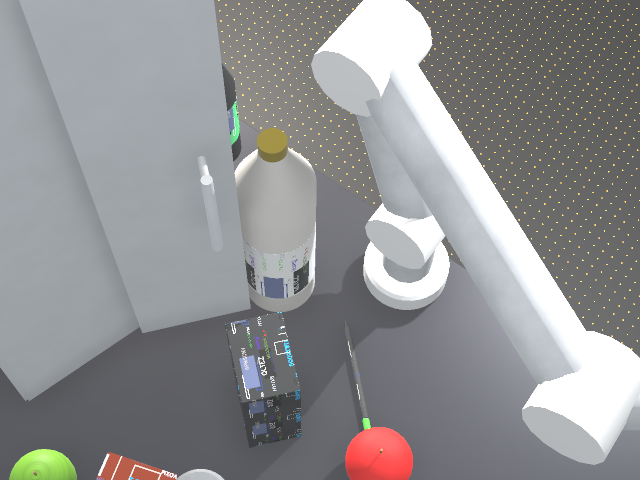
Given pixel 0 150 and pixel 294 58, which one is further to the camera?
pixel 294 58

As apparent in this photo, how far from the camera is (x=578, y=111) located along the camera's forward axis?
220.1 centimetres

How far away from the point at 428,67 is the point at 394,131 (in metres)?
1.383

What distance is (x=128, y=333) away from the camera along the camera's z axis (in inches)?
47.76

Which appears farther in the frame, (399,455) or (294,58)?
(294,58)

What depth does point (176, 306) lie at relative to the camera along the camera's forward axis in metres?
1.172

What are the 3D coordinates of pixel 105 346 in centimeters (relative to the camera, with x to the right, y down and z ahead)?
(-25.6, 12.7, 119.8)

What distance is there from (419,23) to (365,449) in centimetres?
45.6

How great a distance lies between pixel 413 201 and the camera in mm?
1066

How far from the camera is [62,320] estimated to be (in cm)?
108.4

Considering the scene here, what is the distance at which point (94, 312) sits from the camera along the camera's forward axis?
3.668ft

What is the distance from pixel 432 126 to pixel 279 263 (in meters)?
0.289

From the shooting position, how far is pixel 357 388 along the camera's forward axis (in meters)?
1.178

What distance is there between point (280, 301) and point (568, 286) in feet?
3.162

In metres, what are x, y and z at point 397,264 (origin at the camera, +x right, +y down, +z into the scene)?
(0.091, 0.029, 1.181)

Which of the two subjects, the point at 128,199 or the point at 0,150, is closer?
the point at 0,150

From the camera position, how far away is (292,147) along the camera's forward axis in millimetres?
2148

